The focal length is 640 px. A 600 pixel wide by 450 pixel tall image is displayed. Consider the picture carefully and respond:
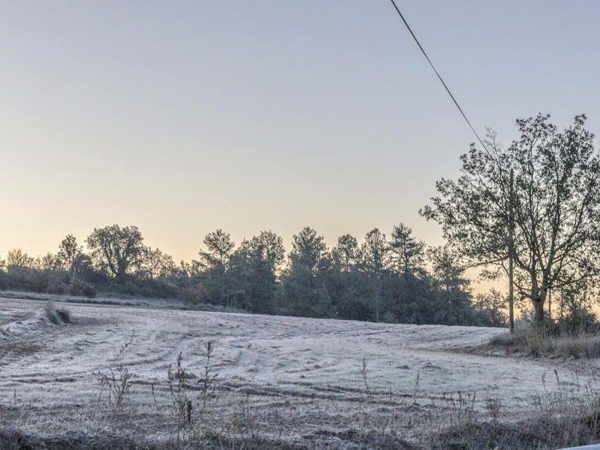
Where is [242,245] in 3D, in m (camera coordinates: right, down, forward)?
(-6.73, 2.45, 75.34)

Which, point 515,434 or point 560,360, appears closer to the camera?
point 515,434

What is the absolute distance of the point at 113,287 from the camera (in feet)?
205

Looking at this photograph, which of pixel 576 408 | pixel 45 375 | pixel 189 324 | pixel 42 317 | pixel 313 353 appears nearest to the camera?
pixel 576 408

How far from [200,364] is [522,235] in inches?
646

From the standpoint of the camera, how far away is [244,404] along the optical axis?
959 centimetres

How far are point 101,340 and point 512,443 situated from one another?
14.8 metres

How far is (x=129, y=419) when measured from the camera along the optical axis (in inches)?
295

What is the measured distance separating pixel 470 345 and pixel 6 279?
3927 cm

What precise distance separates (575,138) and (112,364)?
2071cm

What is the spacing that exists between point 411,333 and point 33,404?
93.7ft

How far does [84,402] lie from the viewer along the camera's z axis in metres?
9.09

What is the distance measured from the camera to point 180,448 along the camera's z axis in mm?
6208

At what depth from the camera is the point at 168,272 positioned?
77.2m

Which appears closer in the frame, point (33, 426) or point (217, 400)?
point (33, 426)

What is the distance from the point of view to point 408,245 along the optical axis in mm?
73423

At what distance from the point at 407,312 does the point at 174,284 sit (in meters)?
25.5

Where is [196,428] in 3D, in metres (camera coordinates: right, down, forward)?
(-1.08, 2.15, 6.78)

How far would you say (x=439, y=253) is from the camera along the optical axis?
1101 inches

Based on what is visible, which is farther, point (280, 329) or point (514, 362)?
point (280, 329)

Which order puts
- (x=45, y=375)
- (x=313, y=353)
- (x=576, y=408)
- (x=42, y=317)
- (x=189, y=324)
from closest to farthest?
(x=576, y=408) < (x=45, y=375) < (x=313, y=353) < (x=42, y=317) < (x=189, y=324)

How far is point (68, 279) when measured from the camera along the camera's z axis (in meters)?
57.3

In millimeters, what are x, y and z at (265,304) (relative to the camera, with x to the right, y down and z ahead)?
(-3610, 8444, 67640)
